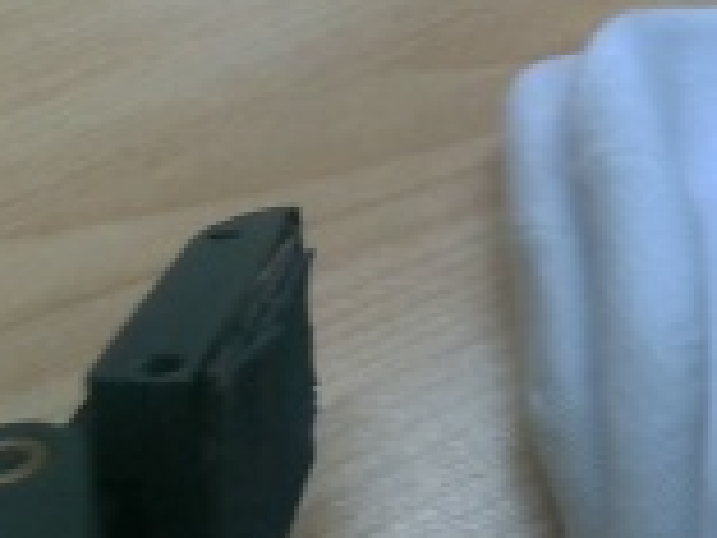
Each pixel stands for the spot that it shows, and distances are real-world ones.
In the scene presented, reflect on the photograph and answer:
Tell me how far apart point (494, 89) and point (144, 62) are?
0.05 metres

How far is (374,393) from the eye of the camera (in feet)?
0.42

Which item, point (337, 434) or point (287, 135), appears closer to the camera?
point (337, 434)

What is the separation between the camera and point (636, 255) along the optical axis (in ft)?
0.38

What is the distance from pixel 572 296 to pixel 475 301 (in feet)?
0.05

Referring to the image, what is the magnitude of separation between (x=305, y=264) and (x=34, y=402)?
0.05m

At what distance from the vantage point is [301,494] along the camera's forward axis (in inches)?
4.42

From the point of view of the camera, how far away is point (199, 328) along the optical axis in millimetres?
81

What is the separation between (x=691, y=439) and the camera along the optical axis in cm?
10.6

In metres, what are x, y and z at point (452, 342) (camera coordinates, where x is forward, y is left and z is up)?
(0.130, -0.013, -0.010)

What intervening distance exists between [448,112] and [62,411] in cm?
6.7

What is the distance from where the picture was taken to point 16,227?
5.61 inches

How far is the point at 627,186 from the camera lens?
0.394 feet

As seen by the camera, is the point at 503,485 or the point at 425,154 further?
the point at 425,154

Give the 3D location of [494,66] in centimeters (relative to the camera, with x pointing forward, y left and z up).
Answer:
(15.2, -2.1, 3.1)

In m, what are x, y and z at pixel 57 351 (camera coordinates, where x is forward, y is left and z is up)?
(0.133, 0.038, -0.011)

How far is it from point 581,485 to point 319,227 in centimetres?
5.2

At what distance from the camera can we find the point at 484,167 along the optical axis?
143mm

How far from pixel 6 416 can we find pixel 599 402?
2.87 inches

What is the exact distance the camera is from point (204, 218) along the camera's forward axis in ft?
0.47
